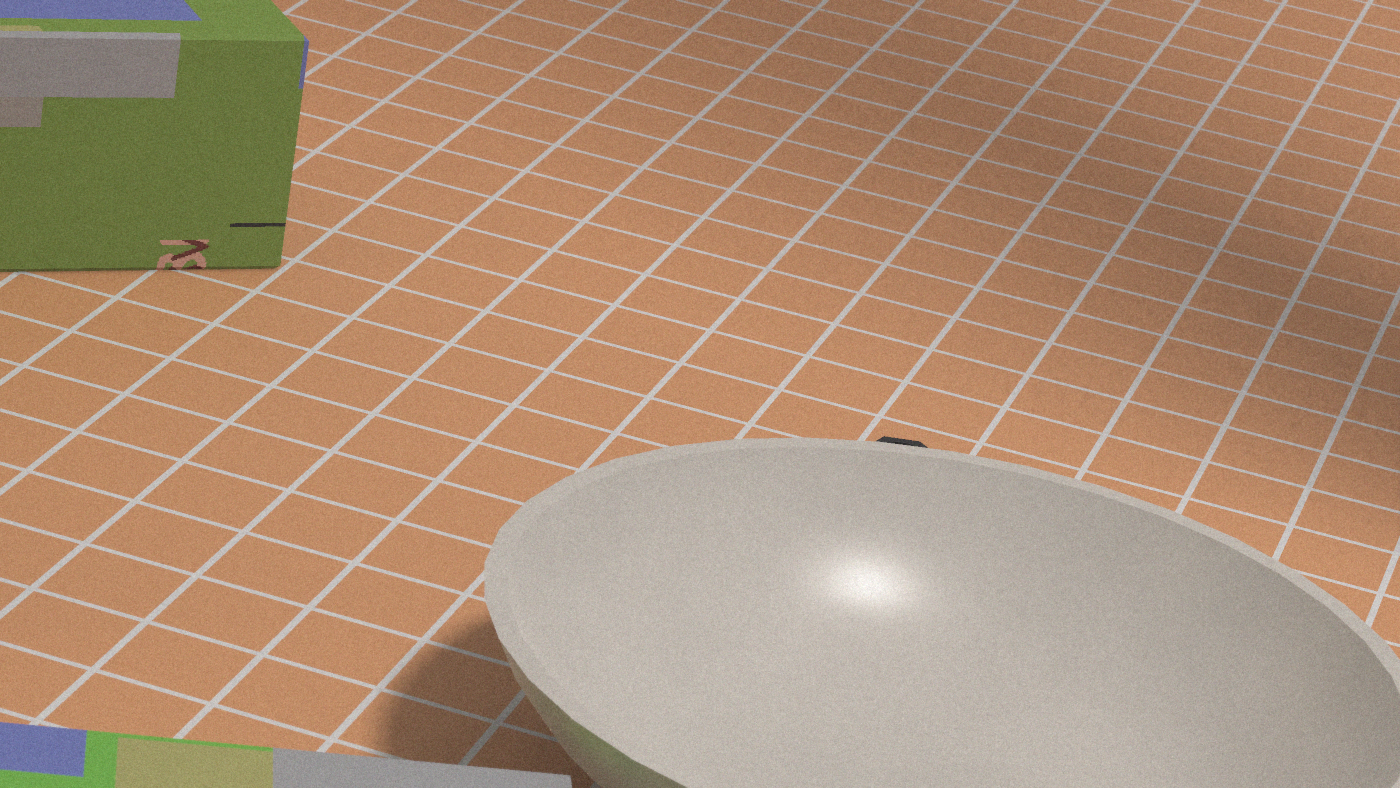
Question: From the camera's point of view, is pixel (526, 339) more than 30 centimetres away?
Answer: yes

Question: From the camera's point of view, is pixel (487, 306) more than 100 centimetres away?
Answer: no

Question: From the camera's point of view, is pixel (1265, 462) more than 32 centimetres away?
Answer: yes

